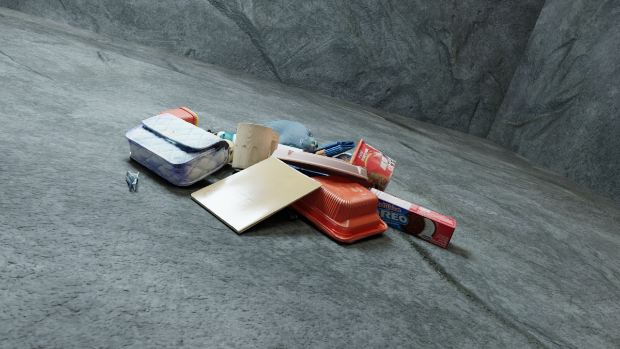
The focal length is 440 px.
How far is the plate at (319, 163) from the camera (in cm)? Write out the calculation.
Edge pixels: (273, 152), (367, 174)
Real size across the line of sight ≈ 22.0 cm
Apparent size = sqrt((367 - 273)^2 + (174 - 152)^2) = 97 px
Depth = focal length * real size / apparent size = 440 * 22.0 / 97 = 99.8 cm
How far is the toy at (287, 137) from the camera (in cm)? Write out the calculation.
Edge pixels: (261, 124), (317, 141)
Real size across the line of sight ≈ 17.0 cm
Apparent size = sqrt((317 - 261)^2 + (141 - 124)^2) = 59 px
Depth = focal length * real size / apparent size = 440 * 17.0 / 59 = 126.8 cm
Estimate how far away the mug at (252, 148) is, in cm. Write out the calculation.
Edge pixels: (234, 145), (277, 145)
Real size across the line of sight ≈ 10.1 cm
Apparent size = 277 - 234 = 43 px
Depth = focal length * real size / apparent size = 440 * 10.1 / 43 = 103.3 cm
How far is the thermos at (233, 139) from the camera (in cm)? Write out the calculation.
Edge pixels: (215, 133), (300, 151)
Real size across the line of sight ≈ 22.1 cm
Apparent size = sqrt((300 - 215)^2 + (151 - 133)^2) = 87 px
Depth = focal length * real size / apparent size = 440 * 22.1 / 87 = 111.8 cm
